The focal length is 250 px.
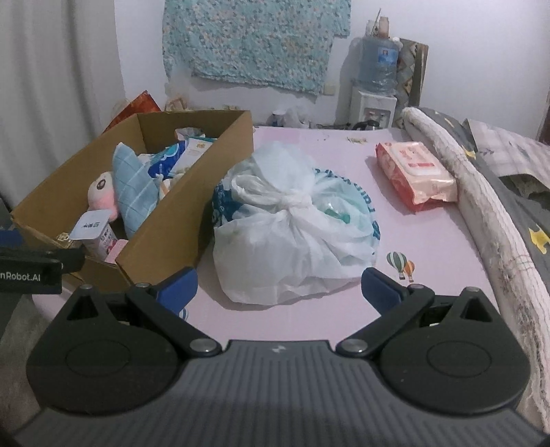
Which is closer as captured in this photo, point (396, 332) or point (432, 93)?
point (396, 332)

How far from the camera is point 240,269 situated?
248mm

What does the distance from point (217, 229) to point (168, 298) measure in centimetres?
17.6

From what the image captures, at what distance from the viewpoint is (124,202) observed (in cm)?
31.3

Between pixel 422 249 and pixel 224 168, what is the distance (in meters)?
0.31

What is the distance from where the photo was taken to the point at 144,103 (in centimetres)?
155.2

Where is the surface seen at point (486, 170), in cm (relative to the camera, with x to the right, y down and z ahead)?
(41.0, -7.9, 37.8)

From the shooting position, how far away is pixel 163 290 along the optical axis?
0.290ft

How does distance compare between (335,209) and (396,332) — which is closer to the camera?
(396,332)

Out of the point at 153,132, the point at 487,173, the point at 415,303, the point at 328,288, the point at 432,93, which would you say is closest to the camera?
the point at 415,303

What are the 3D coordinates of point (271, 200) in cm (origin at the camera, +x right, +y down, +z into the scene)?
(-0.7, -1.1, 27.2)

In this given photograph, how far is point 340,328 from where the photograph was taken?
9.80 inches

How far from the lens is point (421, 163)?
0.44m

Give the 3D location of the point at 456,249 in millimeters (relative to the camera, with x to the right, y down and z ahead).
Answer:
(277, 59, 327)

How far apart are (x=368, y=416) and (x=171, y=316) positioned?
5.9 centimetres

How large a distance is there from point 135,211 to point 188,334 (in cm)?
30.4

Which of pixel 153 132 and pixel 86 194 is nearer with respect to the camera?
pixel 86 194

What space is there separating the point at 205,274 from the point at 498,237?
1.358 feet

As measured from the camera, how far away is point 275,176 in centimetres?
28.9

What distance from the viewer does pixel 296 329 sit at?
0.25 m

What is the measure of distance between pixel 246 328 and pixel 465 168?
0.44 metres

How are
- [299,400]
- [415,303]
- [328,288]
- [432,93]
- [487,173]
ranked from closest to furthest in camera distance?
[299,400]
[415,303]
[328,288]
[487,173]
[432,93]

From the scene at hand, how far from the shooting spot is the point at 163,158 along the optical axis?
1.381ft
